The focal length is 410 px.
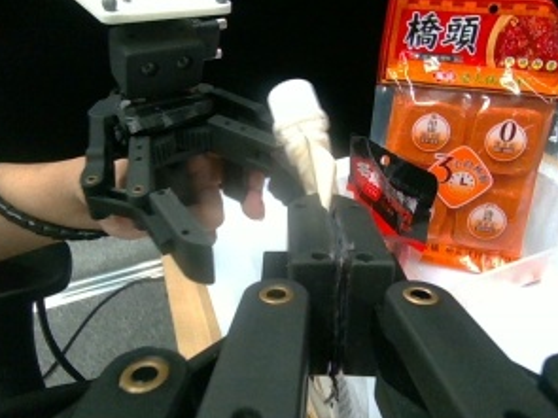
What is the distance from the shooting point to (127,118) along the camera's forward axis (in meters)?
0.216

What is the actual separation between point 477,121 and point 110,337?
1195 millimetres

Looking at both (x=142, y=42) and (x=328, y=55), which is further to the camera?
(x=328, y=55)

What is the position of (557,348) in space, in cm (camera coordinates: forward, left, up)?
(34.2, -23.4, -11.8)

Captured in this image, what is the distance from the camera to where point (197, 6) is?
21.5 cm

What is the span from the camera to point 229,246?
19.70 inches

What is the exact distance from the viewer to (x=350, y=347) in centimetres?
8.2

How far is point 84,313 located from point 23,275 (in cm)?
99.3

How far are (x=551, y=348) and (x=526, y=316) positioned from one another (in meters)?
0.036

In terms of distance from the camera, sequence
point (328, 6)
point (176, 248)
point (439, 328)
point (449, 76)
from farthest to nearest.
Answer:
point (328, 6) > point (449, 76) > point (176, 248) > point (439, 328)

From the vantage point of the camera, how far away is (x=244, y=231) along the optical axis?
1.708ft

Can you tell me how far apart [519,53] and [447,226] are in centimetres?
17.2

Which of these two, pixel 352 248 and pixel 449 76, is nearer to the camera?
pixel 352 248

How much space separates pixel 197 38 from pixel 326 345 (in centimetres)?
20.1

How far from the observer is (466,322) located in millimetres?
64

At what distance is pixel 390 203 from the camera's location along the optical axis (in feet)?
1.105

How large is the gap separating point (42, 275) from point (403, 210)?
0.378 meters

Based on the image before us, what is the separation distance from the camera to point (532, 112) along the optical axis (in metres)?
0.373

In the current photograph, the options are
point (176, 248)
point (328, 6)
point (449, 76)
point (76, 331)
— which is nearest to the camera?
point (176, 248)

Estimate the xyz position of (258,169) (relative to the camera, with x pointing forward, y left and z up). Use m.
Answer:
(0.219, 0.011, 0.021)

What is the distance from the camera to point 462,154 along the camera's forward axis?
0.395 meters

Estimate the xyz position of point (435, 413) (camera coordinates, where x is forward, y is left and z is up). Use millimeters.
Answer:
(55, -21, -28)

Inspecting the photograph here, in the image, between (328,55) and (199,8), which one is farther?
(328,55)
